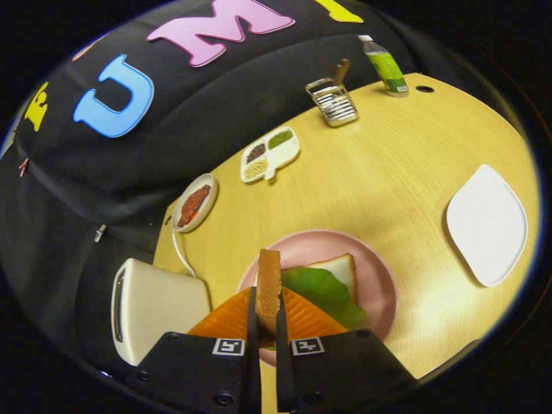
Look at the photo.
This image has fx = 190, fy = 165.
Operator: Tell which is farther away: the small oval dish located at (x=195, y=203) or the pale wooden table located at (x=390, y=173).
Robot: The small oval dish.
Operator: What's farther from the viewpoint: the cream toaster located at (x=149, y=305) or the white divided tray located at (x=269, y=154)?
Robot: The white divided tray.
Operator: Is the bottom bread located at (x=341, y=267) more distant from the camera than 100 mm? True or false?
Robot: True.
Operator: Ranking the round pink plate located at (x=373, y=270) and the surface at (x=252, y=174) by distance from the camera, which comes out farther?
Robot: The surface at (x=252, y=174).
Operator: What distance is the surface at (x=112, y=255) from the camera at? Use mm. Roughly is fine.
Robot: Approx. 642 mm.
